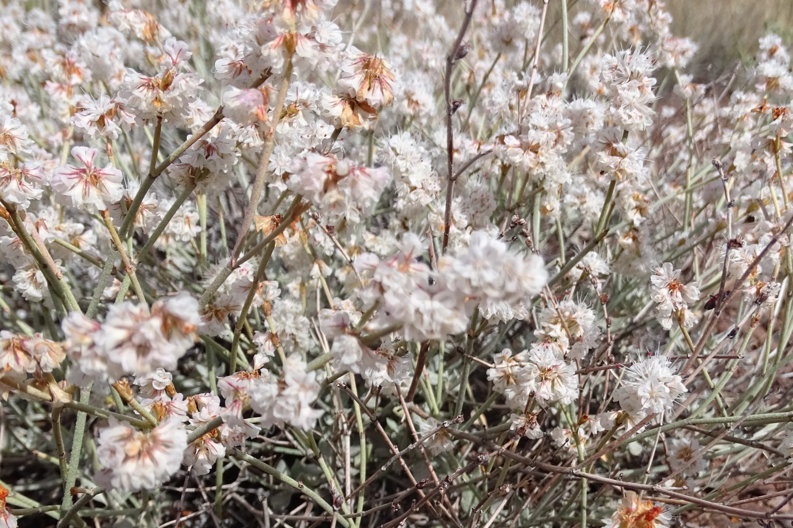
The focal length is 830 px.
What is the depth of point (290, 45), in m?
0.16
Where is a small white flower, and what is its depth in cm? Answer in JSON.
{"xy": [141, 453], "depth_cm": 14.9}
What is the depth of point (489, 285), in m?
0.14
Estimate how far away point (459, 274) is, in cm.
14.2
